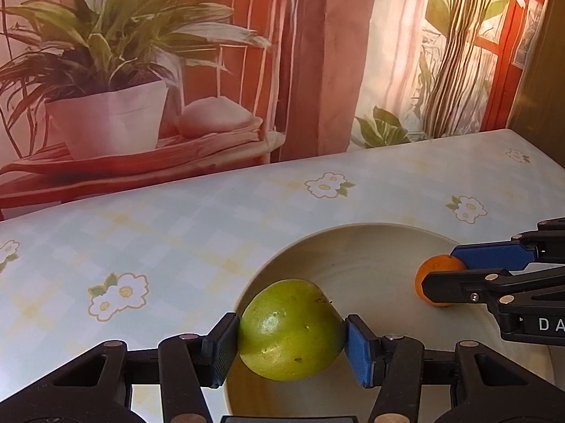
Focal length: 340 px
Q: Using top-left origin pixel coordinates, which of the small orange at (444, 261) or the green fruit at (292, 331) has the minimum vertical coordinate?
(1) the green fruit
(2) the small orange
A: (2) the small orange
Q: Working up from the photo's lower edge, would the green fruit at (292, 331) be met later than the small orange at (444, 261)?
(1) no
(2) yes
A: (1) no
Q: To move the view from the green fruit at (292, 331) over to the small orange at (444, 261), should the camera pan right or left?
(1) left
(2) right
A: (2) right
Q: Which direction, right or left, would the green fruit at (292, 331) need to go to end up on the other side of the small orange at (444, 261) as seen by the camera?
(1) right
(2) left
A: (1) right
